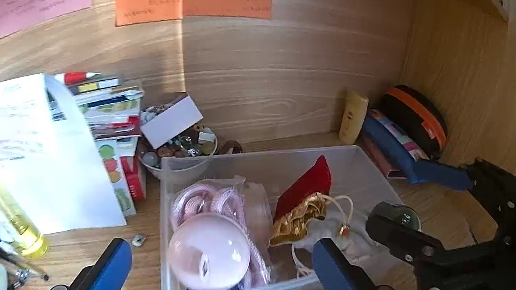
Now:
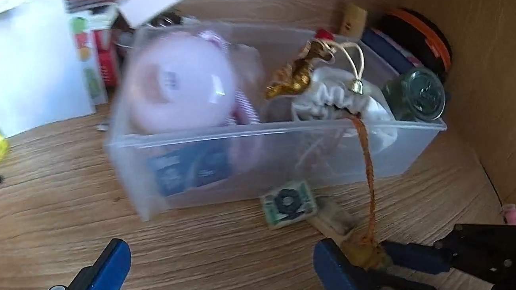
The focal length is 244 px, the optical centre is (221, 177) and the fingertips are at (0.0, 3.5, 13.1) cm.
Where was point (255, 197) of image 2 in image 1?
out of view
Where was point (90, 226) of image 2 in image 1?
out of view
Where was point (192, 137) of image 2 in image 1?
out of view
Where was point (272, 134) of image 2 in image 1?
out of view
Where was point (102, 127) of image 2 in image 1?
[136, 243]
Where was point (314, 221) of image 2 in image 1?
out of view
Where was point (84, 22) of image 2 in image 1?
[112, 150]
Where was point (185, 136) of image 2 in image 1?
out of view
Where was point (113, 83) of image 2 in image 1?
[140, 196]
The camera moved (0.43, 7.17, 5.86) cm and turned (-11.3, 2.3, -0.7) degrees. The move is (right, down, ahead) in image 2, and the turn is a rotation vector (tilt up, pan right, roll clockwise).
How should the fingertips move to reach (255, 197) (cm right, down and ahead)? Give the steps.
In image 1: out of view, so can't triangulate
Depth ≈ 18.0 cm
Right of the camera = (x - centre x) · depth / focal length = (255 - 221) · 18.0 / 244 = 2.5 cm
Down from the camera = (y - centre y) · depth / focal length = (197 - 177) · 18.0 / 244 = 1.5 cm
From the fingertips = (right, down, depth) - fingertips = (2.5, 1.5, 18.0) - (0.0, 3.5, 13.1) = (2.5, -2.0, 4.9) cm
Between the fingers? no
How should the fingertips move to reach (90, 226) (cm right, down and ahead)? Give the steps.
In image 1: out of view, so can't triangulate
Depth ≈ 15.7 cm
Right of the camera ≈ -9.6 cm
Down from the camera ≈ 3.6 cm
From the fingertips = (right, down, depth) - fingertips = (-9.6, 3.6, 15.7) - (0.0, 3.5, 13.1) = (-9.6, 0.1, 2.6) cm
Between the fingers? no
